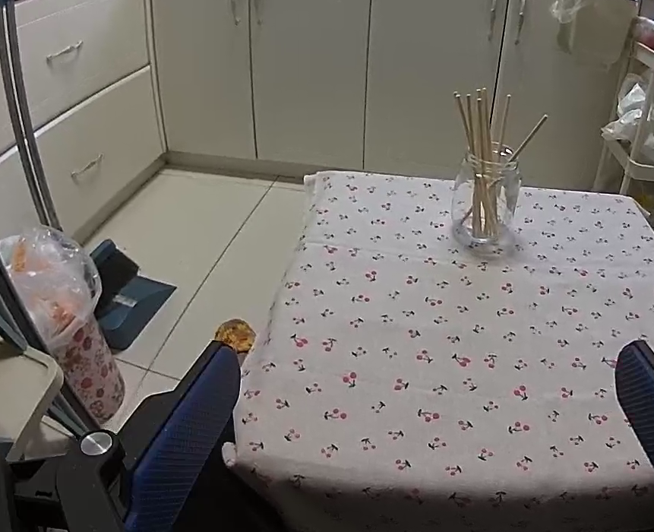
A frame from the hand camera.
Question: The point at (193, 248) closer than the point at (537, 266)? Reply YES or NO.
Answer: NO.

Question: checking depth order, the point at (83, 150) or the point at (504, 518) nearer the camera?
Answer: The point at (504, 518).

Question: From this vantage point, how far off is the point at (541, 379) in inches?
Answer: Around 16.4 in.

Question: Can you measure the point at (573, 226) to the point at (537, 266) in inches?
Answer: Around 5.0 in.

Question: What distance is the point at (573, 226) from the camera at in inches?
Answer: Around 24.3 in.

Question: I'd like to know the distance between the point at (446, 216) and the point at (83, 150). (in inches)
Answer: Around 43.0 in.

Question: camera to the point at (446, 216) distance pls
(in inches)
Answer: Around 25.6 in.

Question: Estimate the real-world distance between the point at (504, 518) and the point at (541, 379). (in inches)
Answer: Around 5.7 in.

